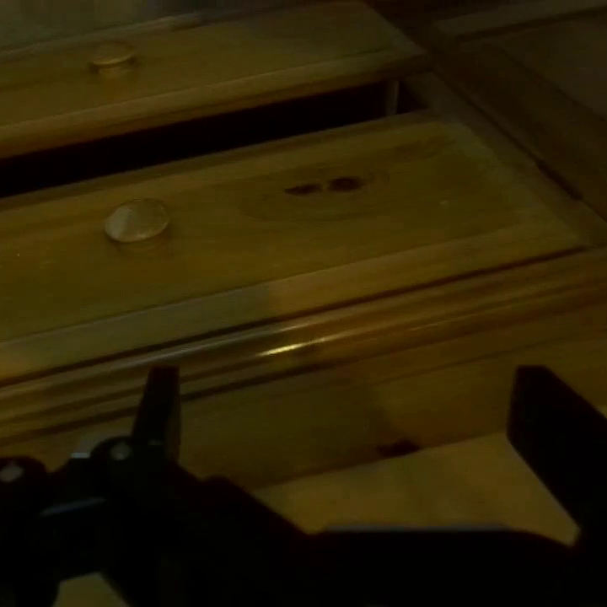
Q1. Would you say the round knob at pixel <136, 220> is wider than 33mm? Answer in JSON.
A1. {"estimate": true}

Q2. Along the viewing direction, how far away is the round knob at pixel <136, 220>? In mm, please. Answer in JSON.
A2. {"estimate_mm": 412}

